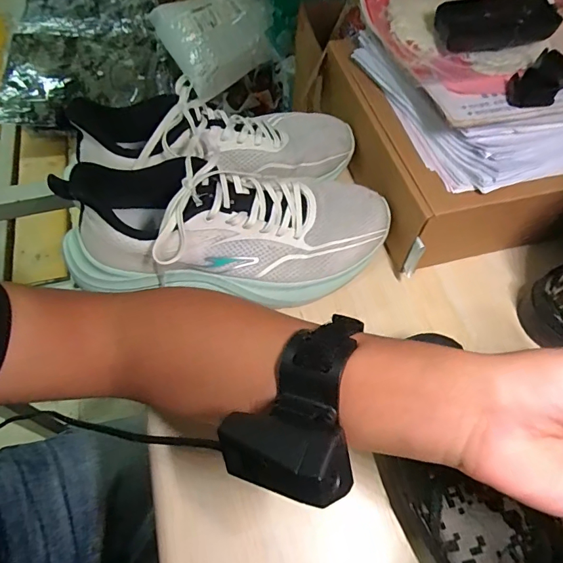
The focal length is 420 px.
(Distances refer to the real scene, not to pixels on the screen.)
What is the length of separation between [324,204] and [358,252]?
56mm

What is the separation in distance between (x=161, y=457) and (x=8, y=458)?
32.6 cm

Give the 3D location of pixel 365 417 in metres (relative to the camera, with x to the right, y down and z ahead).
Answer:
(0.043, 0.070, 0.218)

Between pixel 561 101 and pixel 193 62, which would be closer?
pixel 561 101

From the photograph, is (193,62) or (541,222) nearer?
(541,222)

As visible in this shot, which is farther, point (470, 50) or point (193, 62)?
point (193, 62)

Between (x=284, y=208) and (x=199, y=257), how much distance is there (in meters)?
0.085

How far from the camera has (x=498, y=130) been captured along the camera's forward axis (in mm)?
362

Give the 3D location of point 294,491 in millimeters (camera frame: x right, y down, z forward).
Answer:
(6, 97, 196)

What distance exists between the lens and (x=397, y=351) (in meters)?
0.226

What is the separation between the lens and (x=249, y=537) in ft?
0.978

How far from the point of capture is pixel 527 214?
38.3cm

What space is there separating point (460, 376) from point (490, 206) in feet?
0.676

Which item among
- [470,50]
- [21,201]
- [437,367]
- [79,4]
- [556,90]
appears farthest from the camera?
[79,4]

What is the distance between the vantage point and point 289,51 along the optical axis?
0.942 m

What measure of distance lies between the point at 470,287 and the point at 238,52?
31.03 inches

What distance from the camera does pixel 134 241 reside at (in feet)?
1.055

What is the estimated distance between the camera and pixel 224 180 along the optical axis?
338 mm

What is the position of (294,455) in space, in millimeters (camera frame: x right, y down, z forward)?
(6, 80, 196)

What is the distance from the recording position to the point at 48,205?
566mm

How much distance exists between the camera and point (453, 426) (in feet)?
0.669

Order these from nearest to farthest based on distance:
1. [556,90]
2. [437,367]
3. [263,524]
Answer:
1. [437,367]
2. [263,524]
3. [556,90]

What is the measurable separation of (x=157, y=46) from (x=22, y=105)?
343 millimetres
